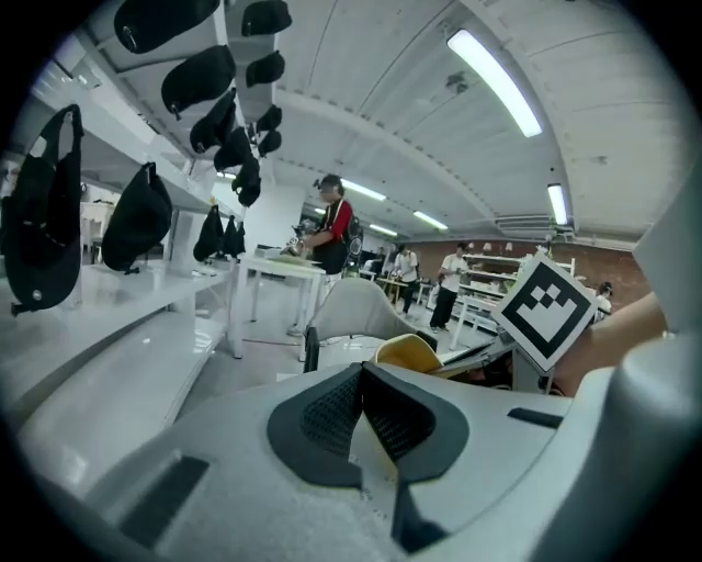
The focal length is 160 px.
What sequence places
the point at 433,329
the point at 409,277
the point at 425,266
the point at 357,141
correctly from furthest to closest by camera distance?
the point at 425,266 → the point at 409,277 → the point at 433,329 → the point at 357,141

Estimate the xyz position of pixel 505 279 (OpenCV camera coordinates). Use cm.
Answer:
(336.1, -5.0, 302.9)

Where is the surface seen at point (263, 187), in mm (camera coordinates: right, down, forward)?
(-2598, -2649, 3936)

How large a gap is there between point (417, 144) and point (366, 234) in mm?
3194

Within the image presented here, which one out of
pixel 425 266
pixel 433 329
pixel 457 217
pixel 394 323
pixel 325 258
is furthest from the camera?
pixel 425 266

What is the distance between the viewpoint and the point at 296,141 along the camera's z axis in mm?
2380

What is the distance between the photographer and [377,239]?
525.2cm

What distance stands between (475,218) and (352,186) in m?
3.158

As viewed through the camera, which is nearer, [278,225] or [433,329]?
[433,329]

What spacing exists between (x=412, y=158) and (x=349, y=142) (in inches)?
42.62

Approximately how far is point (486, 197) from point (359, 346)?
142.34 inches

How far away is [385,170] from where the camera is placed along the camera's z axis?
9.456 feet

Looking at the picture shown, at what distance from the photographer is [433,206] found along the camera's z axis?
3781mm

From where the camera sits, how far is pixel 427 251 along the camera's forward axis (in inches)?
195.59

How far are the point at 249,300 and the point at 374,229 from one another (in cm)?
412.7

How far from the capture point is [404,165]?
255.6 cm

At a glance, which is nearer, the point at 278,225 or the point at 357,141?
the point at 357,141

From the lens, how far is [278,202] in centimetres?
421.9

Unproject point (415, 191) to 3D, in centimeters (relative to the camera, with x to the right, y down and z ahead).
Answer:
(131.7, -203.0, 336.4)

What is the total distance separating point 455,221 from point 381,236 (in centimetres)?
230.0

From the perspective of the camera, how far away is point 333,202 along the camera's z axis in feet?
4.746

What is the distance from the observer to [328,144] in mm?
2402

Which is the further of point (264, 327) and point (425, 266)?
point (425, 266)
